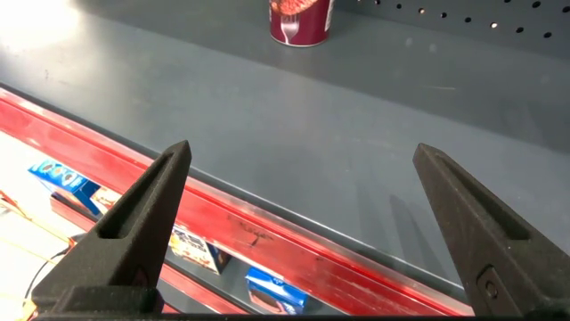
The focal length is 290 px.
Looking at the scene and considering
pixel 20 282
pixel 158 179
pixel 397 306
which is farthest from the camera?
pixel 20 282

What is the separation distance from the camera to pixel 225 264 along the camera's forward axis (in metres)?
0.500

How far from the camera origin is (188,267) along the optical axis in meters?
0.516

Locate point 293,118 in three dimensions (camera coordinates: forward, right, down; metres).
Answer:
(0.224, 0.007, -0.032)

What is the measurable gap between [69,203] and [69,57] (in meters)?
0.330

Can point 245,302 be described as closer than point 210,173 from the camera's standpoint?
No

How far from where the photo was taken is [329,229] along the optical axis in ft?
0.549

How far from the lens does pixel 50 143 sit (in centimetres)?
24.0

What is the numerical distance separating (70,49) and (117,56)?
5.0cm

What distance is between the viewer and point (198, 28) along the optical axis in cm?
30.3

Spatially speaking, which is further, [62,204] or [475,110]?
[62,204]

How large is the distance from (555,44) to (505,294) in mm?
342

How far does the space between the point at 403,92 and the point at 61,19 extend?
0.364 m

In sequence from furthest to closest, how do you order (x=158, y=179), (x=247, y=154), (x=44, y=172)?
(x=44, y=172)
(x=247, y=154)
(x=158, y=179)

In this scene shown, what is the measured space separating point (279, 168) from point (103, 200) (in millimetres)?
382

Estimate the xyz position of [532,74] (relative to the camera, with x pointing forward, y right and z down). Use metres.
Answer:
(0.263, 0.226, -0.078)

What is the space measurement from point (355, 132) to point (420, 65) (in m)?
0.114

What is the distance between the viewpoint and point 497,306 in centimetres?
7.5

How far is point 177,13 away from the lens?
324 mm

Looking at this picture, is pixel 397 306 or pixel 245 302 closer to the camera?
pixel 397 306

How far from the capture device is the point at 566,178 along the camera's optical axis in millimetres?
193

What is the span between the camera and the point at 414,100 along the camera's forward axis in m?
0.238

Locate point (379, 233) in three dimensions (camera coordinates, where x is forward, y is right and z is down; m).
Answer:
(0.167, 0.055, 0.042)
